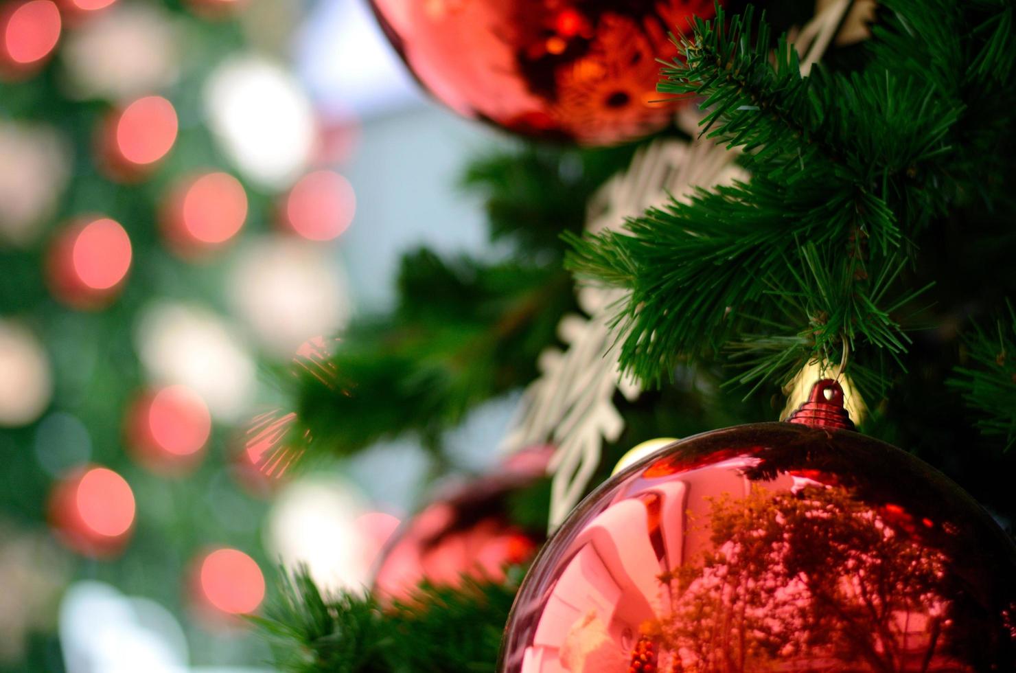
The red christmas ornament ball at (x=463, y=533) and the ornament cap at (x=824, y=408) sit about 17.3 centimeters from each other.
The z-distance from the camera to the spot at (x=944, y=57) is 30.2 centimeters.
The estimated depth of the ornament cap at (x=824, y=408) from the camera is 29.0 centimeters.
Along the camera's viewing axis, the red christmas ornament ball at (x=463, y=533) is 43.2 centimeters out.
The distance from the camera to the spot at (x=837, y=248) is 29.9 centimeters.
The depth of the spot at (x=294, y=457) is 44.5 centimeters.
